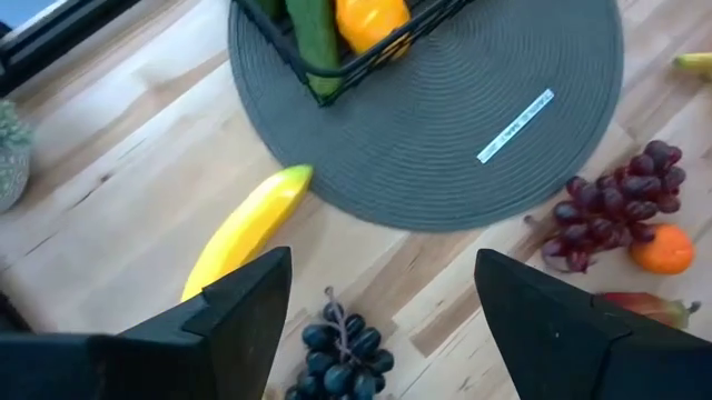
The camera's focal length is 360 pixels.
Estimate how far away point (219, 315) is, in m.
0.07
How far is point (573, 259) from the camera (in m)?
0.28
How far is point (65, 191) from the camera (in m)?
0.30
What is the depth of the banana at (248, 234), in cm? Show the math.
Physical size ~ 3.3 cm
Edges: (228, 218), (262, 246)
Apparent size = sqrt((262 - 228)**2 + (246 - 218)**2) = 44 px
Distance from the camera = focal length * physical size / apparent size = 360 * 3.3 / 44 = 27.0 cm
